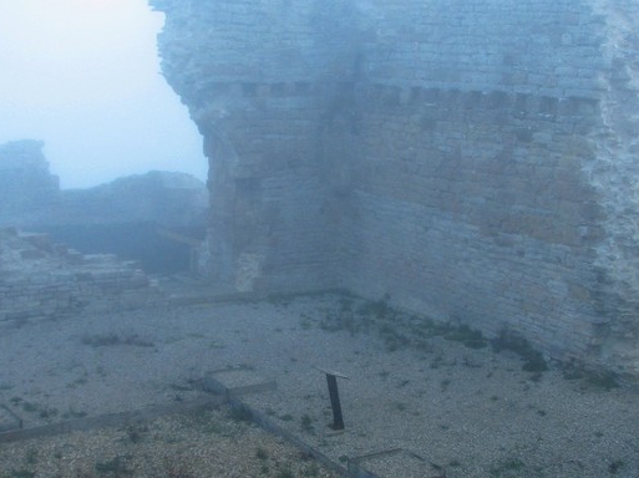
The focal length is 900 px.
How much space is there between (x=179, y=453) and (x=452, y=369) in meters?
4.96

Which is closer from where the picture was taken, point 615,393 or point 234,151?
point 615,393

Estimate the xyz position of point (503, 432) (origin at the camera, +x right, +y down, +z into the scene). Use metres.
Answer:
(2.24, 2.36, 10.94)

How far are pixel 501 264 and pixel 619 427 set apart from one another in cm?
412

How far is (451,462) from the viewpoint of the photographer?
9995 mm

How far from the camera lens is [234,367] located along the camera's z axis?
1332cm

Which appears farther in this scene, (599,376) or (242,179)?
(242,179)

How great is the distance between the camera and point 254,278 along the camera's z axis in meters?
17.9

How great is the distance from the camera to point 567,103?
526 inches

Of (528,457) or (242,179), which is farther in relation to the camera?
(242,179)

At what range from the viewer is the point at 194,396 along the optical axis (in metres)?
12.2

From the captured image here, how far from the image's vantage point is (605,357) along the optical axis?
42.5 ft

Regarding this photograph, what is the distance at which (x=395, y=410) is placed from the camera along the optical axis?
11.8m

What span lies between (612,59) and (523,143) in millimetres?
1869

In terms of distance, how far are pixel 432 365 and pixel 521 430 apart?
8.92 ft

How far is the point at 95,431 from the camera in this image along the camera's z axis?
10737 millimetres

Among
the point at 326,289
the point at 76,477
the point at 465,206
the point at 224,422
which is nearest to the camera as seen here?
the point at 76,477

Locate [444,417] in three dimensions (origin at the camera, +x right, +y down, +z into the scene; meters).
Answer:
(1.59, 2.28, 11.48)

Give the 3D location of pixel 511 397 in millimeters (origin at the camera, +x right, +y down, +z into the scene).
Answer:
(2601, 2156, 12218)

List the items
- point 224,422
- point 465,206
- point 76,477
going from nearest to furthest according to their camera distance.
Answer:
point 76,477 → point 224,422 → point 465,206

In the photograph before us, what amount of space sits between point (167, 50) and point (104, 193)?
939 cm

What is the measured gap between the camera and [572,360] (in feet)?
43.5

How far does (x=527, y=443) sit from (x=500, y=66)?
21.0 feet
